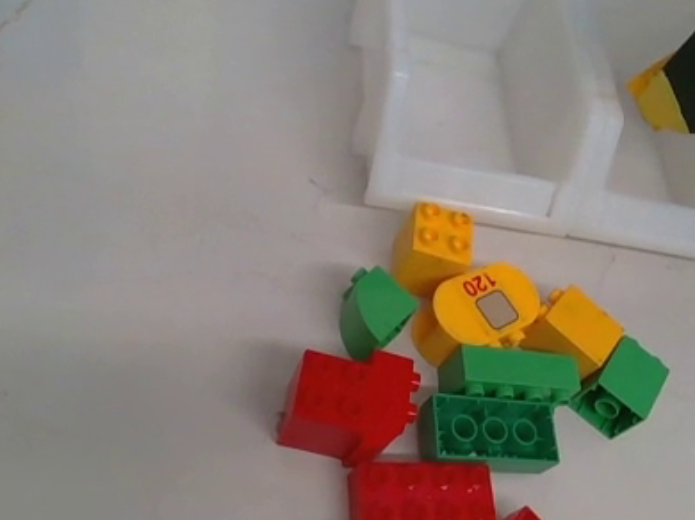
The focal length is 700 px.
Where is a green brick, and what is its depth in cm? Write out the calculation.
Pixel: (505, 433)
Endpoints: (419, 427), (554, 440)
Apparent size = √((554 − 419)² + (440 − 427)²) = 136 px
Real size ≈ 6.7 cm
Distance = focal length × real size / apparent size = 700 × 6.7 / 136 = 34.5 cm
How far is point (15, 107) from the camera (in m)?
0.347
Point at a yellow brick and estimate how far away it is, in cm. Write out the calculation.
Pixel: (571, 326)
Endpoints: (542, 311), (608, 356)
Apparent size = √((608 − 542)² + (356 − 311)²) = 80 px
Real size ≈ 4.2 cm
Distance = focal length × real size / apparent size = 700 × 4.2 / 80 = 36.8 cm
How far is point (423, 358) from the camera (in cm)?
36.2
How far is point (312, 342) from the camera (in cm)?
34.6
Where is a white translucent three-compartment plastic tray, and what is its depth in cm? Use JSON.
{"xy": [505, 45], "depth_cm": 47.1}
